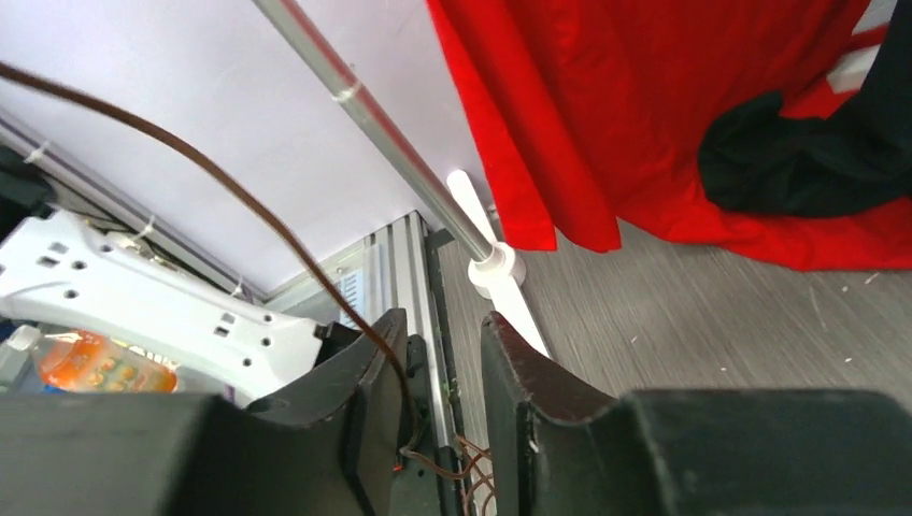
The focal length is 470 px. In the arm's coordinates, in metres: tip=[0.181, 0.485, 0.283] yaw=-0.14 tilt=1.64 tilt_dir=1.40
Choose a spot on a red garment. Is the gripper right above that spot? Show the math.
Red garment: at (599, 80)
Going straight down, the gripper lands: below the image
Gap right in the image ≈ 0.083 m
Gap up in the image ≈ 0.194 m
Image right, in the arm's axes = (cos(yaw), sin(yaw)) = (cos(-0.14), sin(-0.14)) = (0.990, -0.140)
Image up, in the arm's axes = (-sin(yaw), cos(yaw)) = (0.140, 0.990)
Move = gap right × image right + gap up × image up = 0.083 × (0.990, -0.140) + 0.194 × (0.140, 0.990) = (0.109, 0.180) m
Target = tip + move = (0.181, 0.485) + (0.109, 0.180) = (0.290, 0.665) m
Length of the move = √(0.109² + 0.180²) = 0.210 m
Lined up (within 0.02 m)? 0.210 ≥ 0.02, so no
